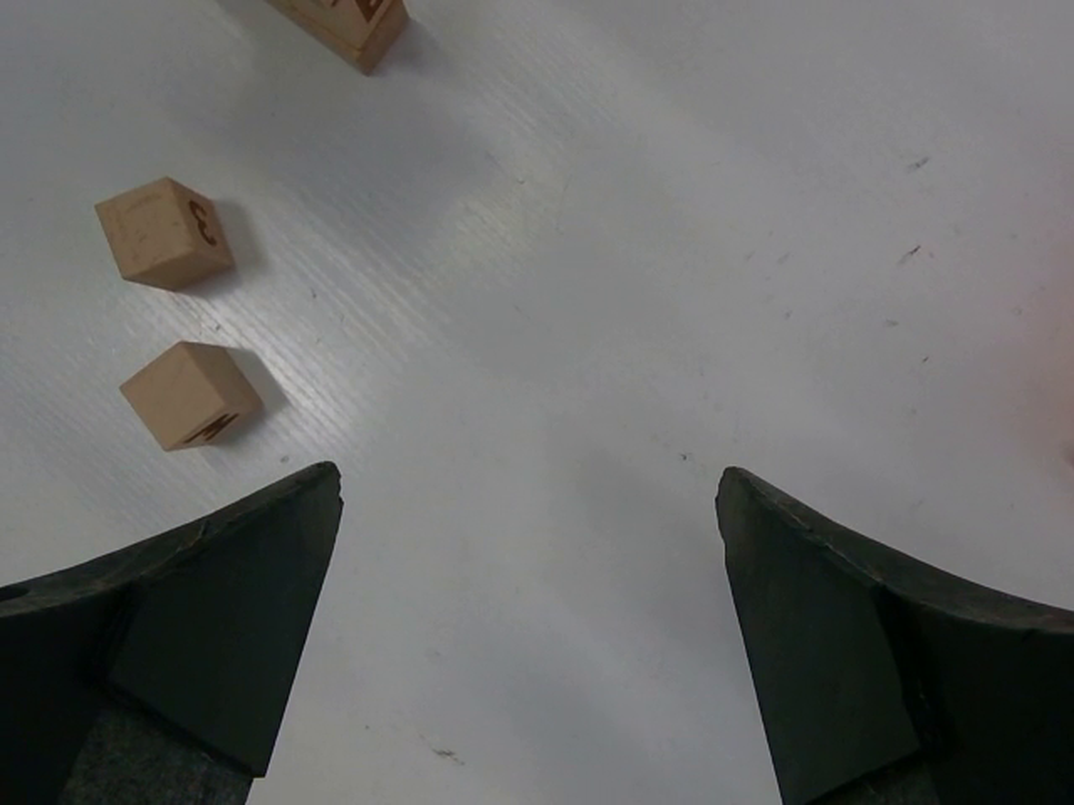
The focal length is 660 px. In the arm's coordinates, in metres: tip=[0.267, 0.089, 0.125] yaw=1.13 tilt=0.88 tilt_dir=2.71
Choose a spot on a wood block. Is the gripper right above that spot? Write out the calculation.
Wood block: pixel (192, 394)
Where the gripper would land: (544, 446)
Offset right in the picture: about -0.127 m
Offset up in the picture: about 0.021 m
Picture right, in the arm's axes = (cos(yaw), sin(yaw)) = (cos(1.13), sin(1.13)) = (0.427, 0.904)
Picture up, in the arm's axes = (-sin(yaw), cos(yaw)) = (-0.904, 0.427)
Move = offset right * picture right + offset up * picture up = -0.127 * (0.427, 0.904) + 0.021 * (-0.904, 0.427) = (-0.073, -0.106) m
Target = tip + move = (0.267, 0.089) + (-0.073, -0.106) = (0.194, -0.017) m
Length of the move = sqrt((-0.073)^2 + (-0.106)^2) = 0.129 m
Lined up (within 0.02 m)? 0.129 >= 0.02, so no
